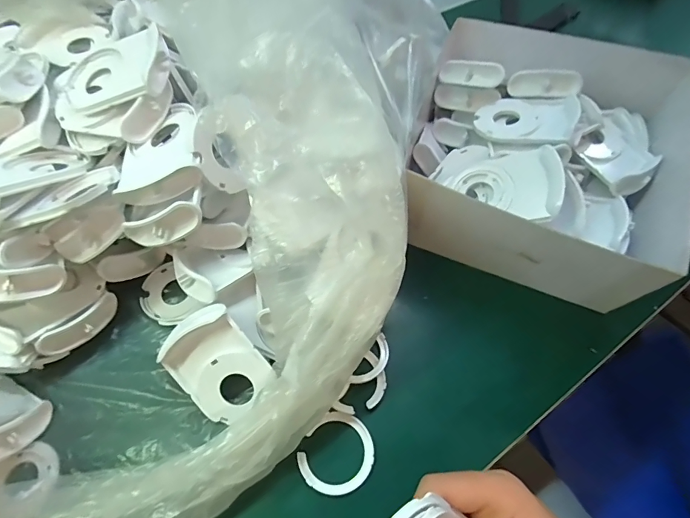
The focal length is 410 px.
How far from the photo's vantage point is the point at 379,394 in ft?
0.99

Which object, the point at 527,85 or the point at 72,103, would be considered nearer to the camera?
the point at 72,103

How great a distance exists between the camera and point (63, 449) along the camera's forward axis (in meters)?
0.27

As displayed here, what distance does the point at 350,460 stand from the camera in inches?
11.09

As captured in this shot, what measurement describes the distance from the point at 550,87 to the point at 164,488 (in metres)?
0.40

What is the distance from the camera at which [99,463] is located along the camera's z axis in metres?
0.27

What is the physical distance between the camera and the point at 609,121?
36.8cm

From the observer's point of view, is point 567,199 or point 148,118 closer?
point 148,118

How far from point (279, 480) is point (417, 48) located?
34.9cm

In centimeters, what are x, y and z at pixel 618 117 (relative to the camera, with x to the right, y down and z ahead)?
(24.4, -12.6, 37.0)

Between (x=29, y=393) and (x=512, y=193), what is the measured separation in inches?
14.83

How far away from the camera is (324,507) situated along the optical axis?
265 millimetres

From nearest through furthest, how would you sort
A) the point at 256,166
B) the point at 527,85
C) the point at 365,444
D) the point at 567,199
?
the point at 256,166
the point at 365,444
the point at 567,199
the point at 527,85

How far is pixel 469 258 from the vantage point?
35.6cm

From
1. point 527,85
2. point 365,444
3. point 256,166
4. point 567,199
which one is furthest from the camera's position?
point 527,85

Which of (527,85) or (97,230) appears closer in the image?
(97,230)

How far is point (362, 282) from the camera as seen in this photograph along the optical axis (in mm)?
256

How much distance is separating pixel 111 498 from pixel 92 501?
1.2cm

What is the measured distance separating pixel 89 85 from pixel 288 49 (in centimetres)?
16.0

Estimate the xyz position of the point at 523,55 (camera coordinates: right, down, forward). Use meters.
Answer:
(0.172, -0.195, 0.398)

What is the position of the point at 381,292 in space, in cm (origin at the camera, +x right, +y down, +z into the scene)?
(2.2, 2.0, 25.1)

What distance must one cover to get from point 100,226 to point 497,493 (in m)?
0.29

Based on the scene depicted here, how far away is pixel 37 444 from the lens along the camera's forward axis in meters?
0.28
